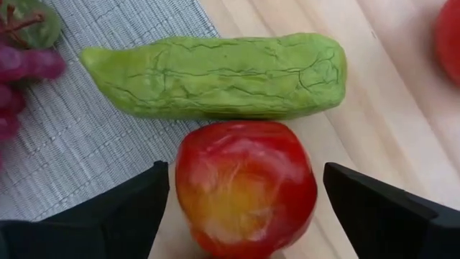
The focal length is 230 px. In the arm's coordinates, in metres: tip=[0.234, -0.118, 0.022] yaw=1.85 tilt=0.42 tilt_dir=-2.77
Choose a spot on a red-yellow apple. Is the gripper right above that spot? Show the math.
Red-yellow apple: at (244, 188)
Spot straight below the gripper: (251, 170)
Offset right in the picture ≈ -0.003 m
Offset up in the picture ≈ -0.003 m
Picture right, in the arm's axes = (cos(yaw), sin(yaw)) = (cos(1.85), sin(1.85)) = (-0.276, 0.961)
Picture up, in the arm's axes = (-sin(yaw), cos(yaw)) = (-0.961, -0.276)
Move = offset right × picture right + offset up × picture up = -0.003 × (-0.276, 0.961) + (-0.003) × (-0.961, -0.276) = (0.004, -0.002) m
New position = tip + move = (0.234, -0.118) + (0.004, -0.002) = (0.238, -0.120) m
Distance to move = √(0.004² + (-0.002)²) = 0.004 m
Lined up (within 0.02 m)? 0.004 < 0.02, so yes
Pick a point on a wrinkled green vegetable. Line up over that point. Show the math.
Wrinkled green vegetable: at (215, 75)
Spot straight below the gripper: (251, 170)
Offset right in the picture ≈ -0.016 m
Offset up in the picture ≈ 0.043 m
Picture right, in the arm's axes = (cos(yaw), sin(yaw)) = (cos(1.85), sin(1.85)) = (-0.276, 0.961)
Picture up, in the arm's axes = (-sin(yaw), cos(yaw)) = (-0.961, -0.276)
Move = offset right × picture right + offset up × picture up = -0.016 × (-0.276, 0.961) + 0.043 × (-0.961, -0.276) = (-0.037, -0.027) m
New position = tip + move = (0.234, -0.118) + (-0.037, -0.027) = (0.197, -0.145) m
Distance to move = √((-0.037)² + (-0.027)²) = 0.046 m
Lined up before the move (within 0.02 m)? 0.046 ≥ 0.02, so no
